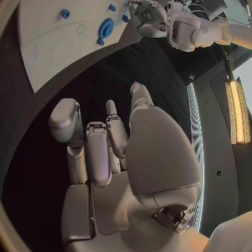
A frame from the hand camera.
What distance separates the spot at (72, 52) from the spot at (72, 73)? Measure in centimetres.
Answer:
9
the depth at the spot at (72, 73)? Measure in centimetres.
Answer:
26
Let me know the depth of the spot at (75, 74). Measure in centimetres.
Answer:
28
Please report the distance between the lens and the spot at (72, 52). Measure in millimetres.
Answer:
180
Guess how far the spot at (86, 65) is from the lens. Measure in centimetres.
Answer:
30
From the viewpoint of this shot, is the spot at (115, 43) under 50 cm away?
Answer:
yes
